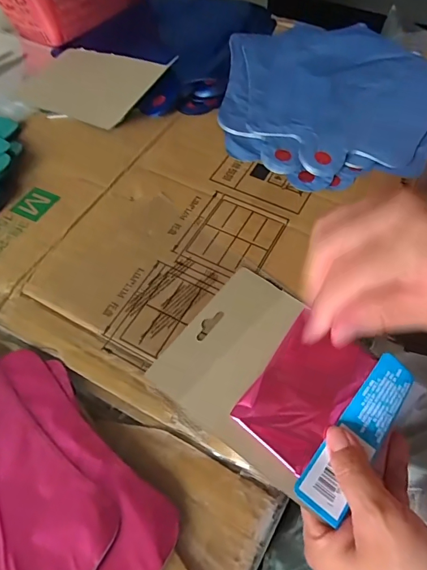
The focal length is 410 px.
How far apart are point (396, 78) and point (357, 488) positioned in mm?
426

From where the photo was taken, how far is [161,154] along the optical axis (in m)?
0.400

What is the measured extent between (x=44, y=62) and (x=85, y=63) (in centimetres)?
7.4

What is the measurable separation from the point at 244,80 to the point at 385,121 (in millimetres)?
157

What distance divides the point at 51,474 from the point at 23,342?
0.325ft

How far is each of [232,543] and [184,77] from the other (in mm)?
428

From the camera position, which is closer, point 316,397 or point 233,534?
point 233,534

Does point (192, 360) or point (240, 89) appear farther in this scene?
point (240, 89)

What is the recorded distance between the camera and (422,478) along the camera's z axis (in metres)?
0.308

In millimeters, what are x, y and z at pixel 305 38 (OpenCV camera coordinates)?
(115, -305, 499)

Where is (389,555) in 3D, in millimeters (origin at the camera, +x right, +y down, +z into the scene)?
(85, 130, 200)

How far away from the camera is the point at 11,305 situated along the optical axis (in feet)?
1.061

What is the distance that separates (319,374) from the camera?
27.4 cm

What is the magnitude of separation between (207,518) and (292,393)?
8.8 centimetres

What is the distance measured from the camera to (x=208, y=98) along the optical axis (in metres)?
0.437

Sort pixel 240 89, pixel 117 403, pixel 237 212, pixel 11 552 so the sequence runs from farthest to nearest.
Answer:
pixel 240 89
pixel 237 212
pixel 117 403
pixel 11 552

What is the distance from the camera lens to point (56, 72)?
55.3 cm

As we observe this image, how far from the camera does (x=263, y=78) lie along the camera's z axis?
1.462 feet

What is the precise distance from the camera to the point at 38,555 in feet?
0.750

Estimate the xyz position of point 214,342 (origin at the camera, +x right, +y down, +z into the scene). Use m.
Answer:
(0.001, 0.041, 0.298)

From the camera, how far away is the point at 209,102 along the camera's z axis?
0.436 metres

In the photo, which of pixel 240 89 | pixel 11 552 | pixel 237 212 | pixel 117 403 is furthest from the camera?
pixel 240 89

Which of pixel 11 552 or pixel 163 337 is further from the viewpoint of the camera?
pixel 163 337
